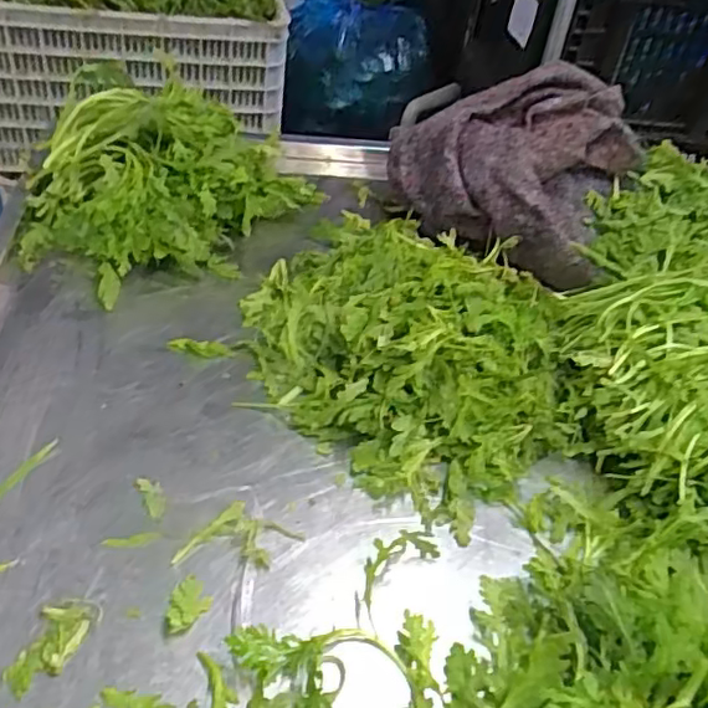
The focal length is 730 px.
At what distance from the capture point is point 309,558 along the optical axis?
0.466 metres

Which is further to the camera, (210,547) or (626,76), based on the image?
(626,76)

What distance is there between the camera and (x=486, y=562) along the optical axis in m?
0.474

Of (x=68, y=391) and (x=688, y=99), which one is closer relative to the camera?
(x=68, y=391)

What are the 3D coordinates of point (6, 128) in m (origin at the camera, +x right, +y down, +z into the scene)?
(-0.672, -0.437, 1.416)

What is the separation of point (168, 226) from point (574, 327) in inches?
14.17

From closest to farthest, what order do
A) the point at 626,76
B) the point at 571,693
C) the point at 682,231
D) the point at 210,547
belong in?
the point at 571,693 → the point at 210,547 → the point at 682,231 → the point at 626,76

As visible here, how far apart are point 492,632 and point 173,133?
1.659ft

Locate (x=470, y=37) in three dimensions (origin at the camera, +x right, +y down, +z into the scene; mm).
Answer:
(175, -475, 1100)

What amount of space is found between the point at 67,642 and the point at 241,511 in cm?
12.6

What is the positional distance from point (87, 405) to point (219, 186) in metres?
0.247

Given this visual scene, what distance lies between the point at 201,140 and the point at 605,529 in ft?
1.559

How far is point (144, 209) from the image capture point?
639 millimetres

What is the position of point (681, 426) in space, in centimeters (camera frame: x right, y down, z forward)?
(21.5, 4.8, 48.1)

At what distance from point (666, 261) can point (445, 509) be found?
0.327m

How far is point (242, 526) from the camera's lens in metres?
0.470

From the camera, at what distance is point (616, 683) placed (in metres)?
0.342

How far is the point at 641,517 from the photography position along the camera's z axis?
497mm

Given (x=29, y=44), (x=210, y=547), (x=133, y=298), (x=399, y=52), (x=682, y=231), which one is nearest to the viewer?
(x=210, y=547)

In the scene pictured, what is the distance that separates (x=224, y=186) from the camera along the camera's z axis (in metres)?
0.678

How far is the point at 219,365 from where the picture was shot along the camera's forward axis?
58.2cm

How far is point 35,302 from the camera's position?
0.611 meters

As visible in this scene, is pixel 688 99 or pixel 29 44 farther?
pixel 29 44
